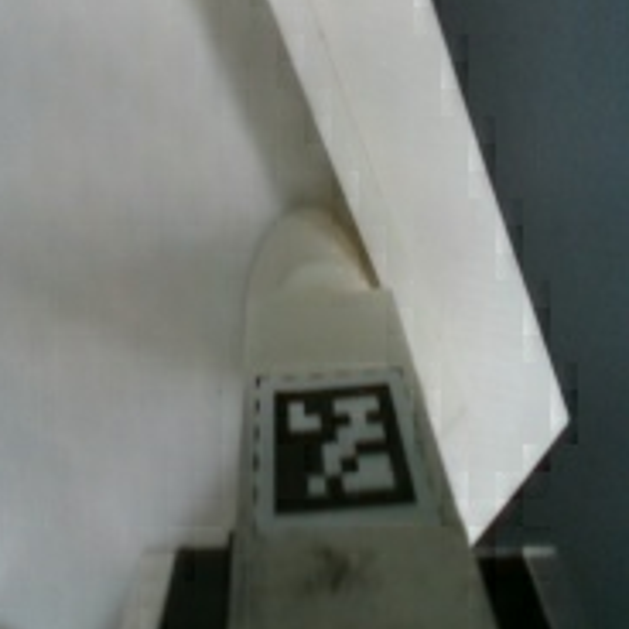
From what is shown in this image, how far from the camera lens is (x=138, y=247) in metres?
0.142

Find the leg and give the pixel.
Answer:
[340,439]

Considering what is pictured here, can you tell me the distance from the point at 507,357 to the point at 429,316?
0.021m

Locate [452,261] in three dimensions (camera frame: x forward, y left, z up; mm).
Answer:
(125, -32, 7)

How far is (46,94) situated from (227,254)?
49mm

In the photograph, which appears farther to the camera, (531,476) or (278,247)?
(531,476)

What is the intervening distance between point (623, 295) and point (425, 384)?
77 millimetres

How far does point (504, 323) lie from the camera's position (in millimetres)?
130

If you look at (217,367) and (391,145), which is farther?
(217,367)

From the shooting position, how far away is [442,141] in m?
0.118

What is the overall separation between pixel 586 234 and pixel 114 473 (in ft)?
0.467

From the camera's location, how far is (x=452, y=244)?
12.4 centimetres

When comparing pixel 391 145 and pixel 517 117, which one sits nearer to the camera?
pixel 391 145

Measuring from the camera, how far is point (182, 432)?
6.07 inches

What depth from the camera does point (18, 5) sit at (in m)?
0.127

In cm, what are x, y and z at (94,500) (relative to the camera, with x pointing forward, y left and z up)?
(15.5, 6.3, -3.0)

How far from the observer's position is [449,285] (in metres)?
0.126

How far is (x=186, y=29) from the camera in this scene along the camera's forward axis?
0.132m
